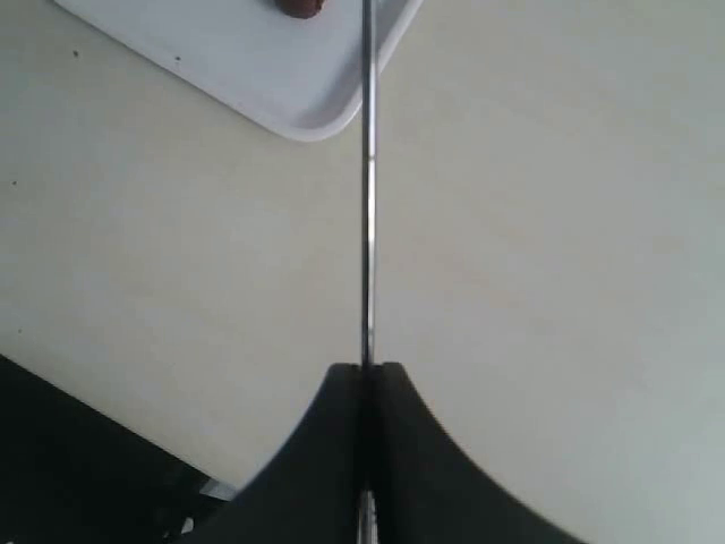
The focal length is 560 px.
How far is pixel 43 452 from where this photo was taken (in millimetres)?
314

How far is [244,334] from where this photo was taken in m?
0.31

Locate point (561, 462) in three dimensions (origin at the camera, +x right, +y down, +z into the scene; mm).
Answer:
(108, 114, 302)

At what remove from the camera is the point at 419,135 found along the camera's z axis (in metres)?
0.30

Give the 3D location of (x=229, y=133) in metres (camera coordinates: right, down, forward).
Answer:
(-0.072, -0.064, 0.307)

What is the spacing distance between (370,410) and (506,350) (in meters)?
0.21

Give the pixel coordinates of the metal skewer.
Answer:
[367,171]

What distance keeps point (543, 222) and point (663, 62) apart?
0.338 feet

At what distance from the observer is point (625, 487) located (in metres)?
0.30

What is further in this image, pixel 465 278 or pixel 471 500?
pixel 465 278

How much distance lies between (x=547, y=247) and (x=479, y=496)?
247mm

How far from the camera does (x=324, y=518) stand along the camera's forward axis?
6.5cm

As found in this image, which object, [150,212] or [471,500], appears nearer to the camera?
[471,500]

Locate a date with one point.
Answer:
[300, 8]

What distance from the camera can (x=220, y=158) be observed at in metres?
0.31

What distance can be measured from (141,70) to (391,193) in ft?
0.50

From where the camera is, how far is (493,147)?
0.986ft

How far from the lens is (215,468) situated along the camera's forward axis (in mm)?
312
